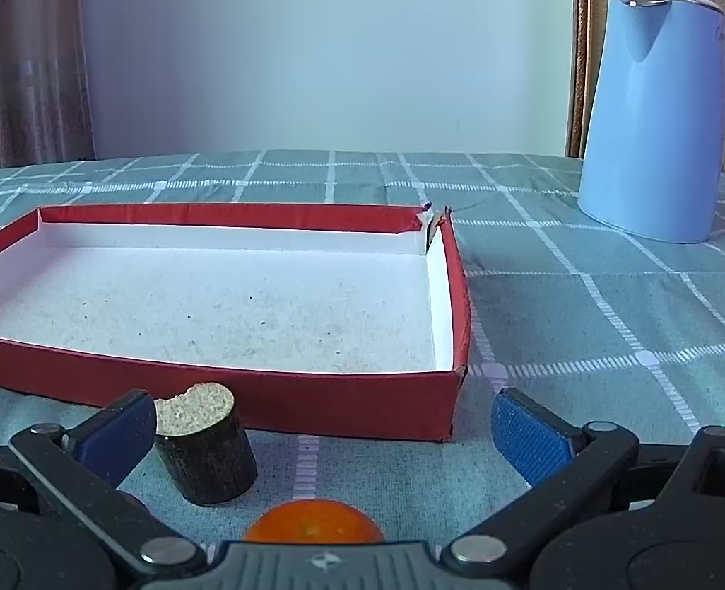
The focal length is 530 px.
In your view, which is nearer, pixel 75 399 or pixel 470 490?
pixel 470 490

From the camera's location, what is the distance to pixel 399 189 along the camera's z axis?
518mm

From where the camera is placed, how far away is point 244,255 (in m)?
0.36

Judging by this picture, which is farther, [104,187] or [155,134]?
[155,134]

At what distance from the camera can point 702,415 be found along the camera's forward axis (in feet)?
0.70

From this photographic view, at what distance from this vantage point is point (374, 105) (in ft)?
3.63

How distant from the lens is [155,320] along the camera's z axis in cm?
28.5

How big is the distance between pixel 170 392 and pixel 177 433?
41 millimetres

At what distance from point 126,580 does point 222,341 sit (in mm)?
222

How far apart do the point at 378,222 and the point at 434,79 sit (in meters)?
0.81

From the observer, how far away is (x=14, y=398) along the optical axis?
0.709 ft

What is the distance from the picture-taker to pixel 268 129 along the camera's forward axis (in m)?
1.18

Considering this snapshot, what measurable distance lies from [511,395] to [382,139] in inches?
42.30

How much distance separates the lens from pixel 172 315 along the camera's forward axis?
292mm

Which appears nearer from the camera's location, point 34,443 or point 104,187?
point 34,443

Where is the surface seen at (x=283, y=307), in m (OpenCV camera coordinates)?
(-0.046, 0.007, 0.304)

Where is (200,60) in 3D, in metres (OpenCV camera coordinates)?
(-0.383, -0.560, 1.134)

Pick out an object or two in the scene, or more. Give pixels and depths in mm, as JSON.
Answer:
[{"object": "checked green tablecloth", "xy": [649, 336], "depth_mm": 278}, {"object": "shallow red box", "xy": [295, 400], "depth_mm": 201}, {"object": "orange fruit", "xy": [312, 521], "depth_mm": 137}, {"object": "dark cork-topped chunk", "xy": [204, 450], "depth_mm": 169}, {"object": "light blue kettle", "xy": [651, 117], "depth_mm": 397}]
